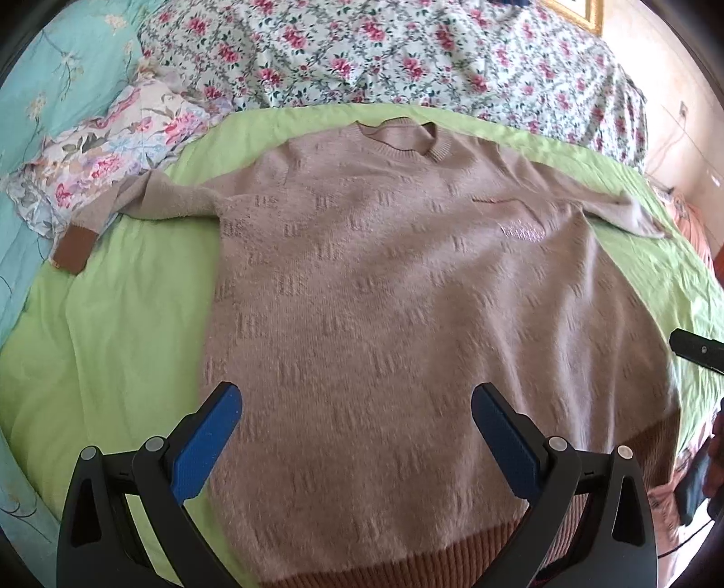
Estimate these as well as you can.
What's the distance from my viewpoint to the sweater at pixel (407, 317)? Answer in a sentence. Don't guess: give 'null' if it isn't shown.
Its depth is about 217 mm.

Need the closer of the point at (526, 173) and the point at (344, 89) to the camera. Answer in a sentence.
The closer one is the point at (526, 173).

